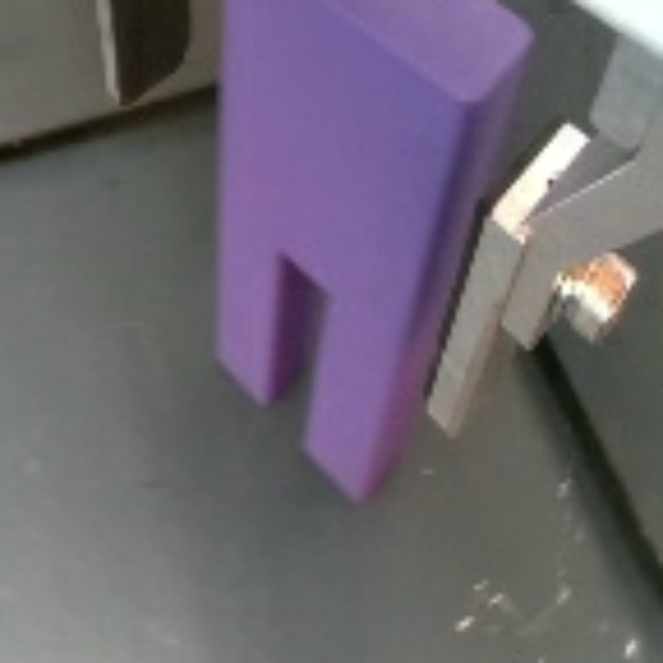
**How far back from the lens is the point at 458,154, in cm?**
~12 cm

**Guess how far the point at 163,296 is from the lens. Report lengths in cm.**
~21 cm

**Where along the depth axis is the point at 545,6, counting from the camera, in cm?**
~23 cm

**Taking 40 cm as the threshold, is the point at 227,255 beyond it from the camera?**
no

